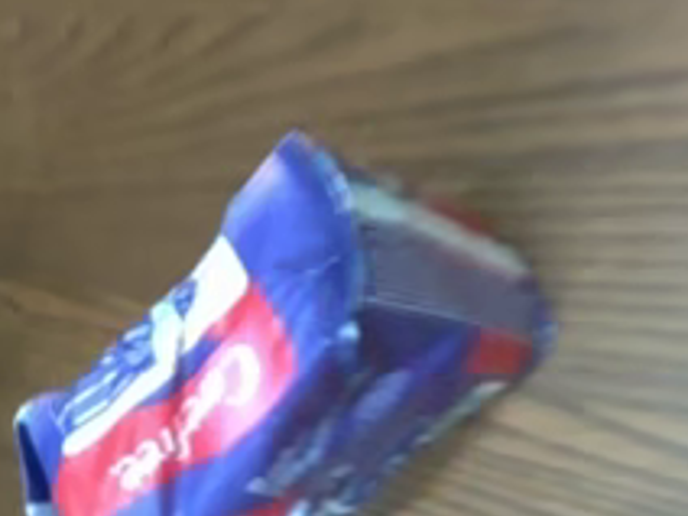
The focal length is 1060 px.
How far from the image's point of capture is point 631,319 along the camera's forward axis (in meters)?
0.33

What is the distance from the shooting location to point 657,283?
0.33 m

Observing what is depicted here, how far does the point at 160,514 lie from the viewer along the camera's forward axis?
0.860ft

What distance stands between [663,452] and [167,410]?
0.503 ft

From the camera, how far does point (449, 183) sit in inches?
14.60

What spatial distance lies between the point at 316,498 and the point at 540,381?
9.0 centimetres

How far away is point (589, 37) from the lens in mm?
354

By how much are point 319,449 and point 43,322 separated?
0.23 m

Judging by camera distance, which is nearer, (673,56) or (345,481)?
(345,481)

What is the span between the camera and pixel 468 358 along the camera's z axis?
298mm

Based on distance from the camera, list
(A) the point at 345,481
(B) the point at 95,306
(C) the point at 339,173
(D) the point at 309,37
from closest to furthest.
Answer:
(C) the point at 339,173 < (A) the point at 345,481 < (D) the point at 309,37 < (B) the point at 95,306

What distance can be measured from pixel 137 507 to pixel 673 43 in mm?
216

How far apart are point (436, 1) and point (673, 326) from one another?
143mm

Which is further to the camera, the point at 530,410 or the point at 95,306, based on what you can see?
the point at 95,306

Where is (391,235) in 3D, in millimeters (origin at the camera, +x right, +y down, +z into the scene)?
(11, -5, 262)

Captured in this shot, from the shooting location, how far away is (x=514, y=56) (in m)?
0.37

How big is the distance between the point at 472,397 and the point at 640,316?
0.06m

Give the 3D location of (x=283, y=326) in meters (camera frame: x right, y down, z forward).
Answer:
(-0.015, 0.017, 0.253)

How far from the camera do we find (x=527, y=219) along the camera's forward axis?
13.96 inches

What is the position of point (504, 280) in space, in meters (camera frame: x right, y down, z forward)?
(0.047, 0.007, 0.318)

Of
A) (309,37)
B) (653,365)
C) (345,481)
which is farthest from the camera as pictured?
(309,37)

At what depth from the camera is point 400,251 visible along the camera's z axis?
0.26 metres
